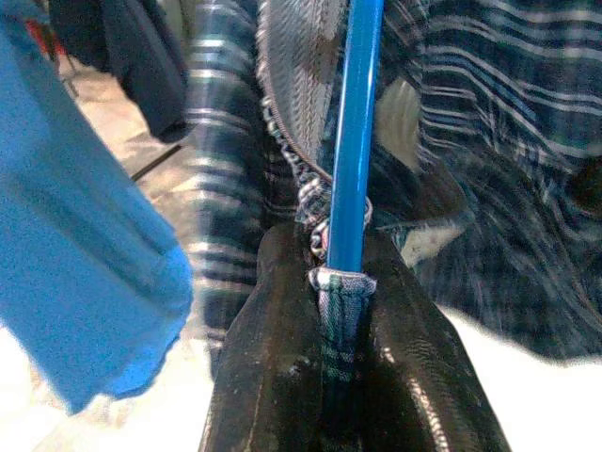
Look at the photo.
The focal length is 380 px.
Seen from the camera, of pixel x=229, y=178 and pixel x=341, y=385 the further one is pixel x=229, y=178.
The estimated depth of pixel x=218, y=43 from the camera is 111 mm.
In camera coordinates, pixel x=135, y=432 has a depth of 743 mm.
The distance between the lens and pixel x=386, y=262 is 73 mm.
